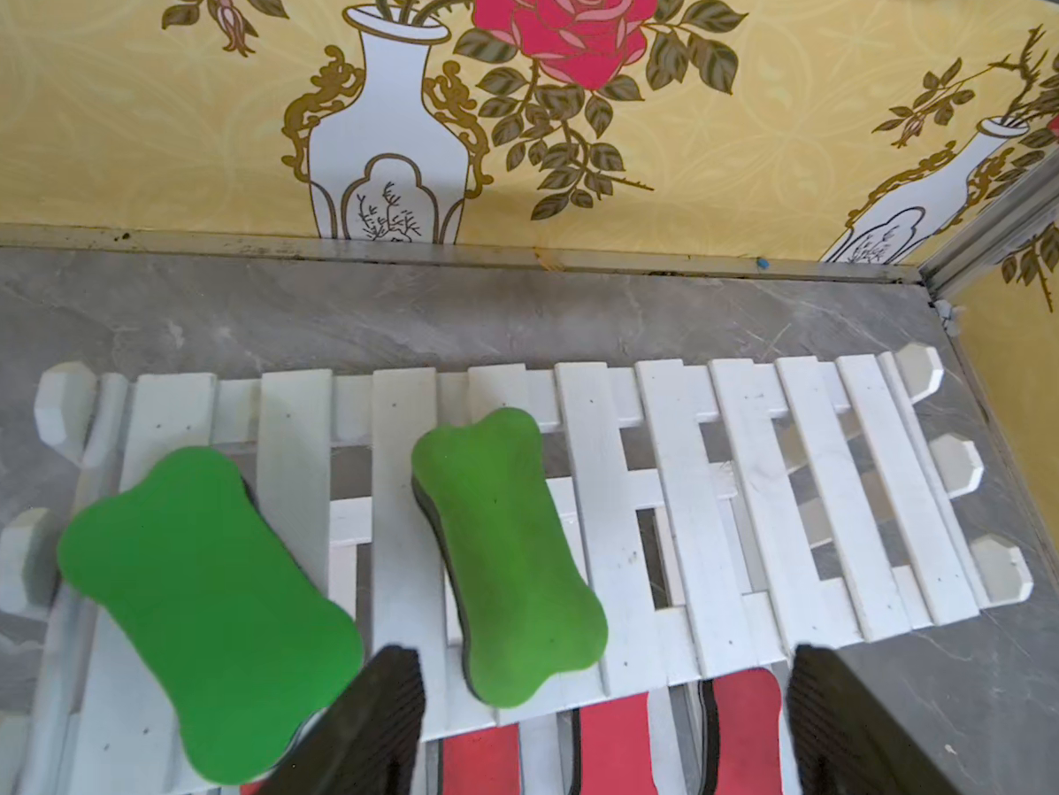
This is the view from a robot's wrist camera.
Estimate the green eraser seen at <535, 631>'s real width, not how big it looks in the image.
1.2in

depth of the green eraser seen at <535, 631>
6.0in

